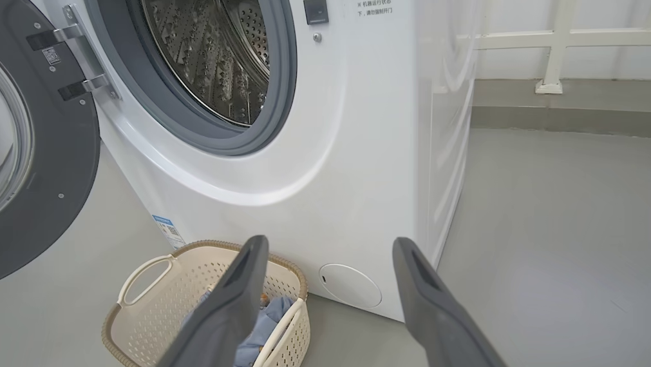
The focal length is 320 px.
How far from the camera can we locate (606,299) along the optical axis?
46.6 cm

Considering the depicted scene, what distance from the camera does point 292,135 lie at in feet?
1.238

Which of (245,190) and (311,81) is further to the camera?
(245,190)

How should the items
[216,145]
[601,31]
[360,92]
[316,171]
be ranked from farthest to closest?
[601,31] > [216,145] > [316,171] > [360,92]

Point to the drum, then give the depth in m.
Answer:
(206,33), 0.576 m

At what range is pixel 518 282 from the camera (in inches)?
20.37

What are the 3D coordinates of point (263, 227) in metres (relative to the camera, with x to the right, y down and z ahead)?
(-0.096, 0.067, 0.491)

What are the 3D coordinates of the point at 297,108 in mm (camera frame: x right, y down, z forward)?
(-31, -83, 351)

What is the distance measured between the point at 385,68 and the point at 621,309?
0.506 meters

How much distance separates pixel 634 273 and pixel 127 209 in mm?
1190

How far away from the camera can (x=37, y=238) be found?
449mm

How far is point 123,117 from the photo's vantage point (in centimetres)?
50.9

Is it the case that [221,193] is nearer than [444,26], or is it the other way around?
[444,26]

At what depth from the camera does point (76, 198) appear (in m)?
0.475

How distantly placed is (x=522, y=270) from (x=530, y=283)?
28 mm

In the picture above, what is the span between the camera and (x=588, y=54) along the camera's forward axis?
0.904 meters

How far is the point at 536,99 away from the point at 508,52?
16.9 cm

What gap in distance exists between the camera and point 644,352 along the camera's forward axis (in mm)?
395
